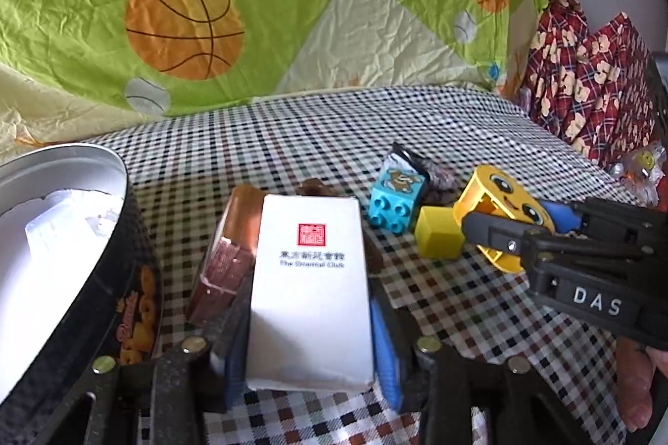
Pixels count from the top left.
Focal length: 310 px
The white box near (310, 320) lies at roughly 0.10 m from the camera.
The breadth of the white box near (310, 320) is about 0.04 m.
